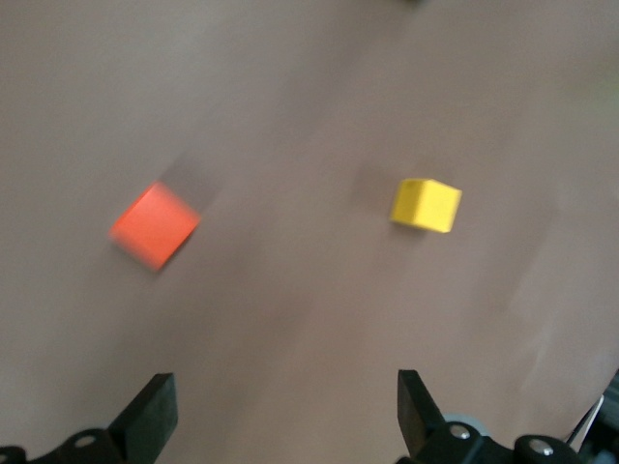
**Question:** How far above or below the gripper's pointing line does the orange cube located at x=155, y=225 sit in the in-hand camera? Answer in centimetres.
**Answer:** up 5.8 centimeters

**Question:** lateral offset of the orange cube located at x=155, y=225 from the gripper fingers? Answer in centimetres.
**Answer:** left 12.1 centimeters

**Question:** Is the gripper going to be short of the orange cube located at x=155, y=225 even after moving 7 centimeters in the direction it points? (Y/N)
**Answer:** Y

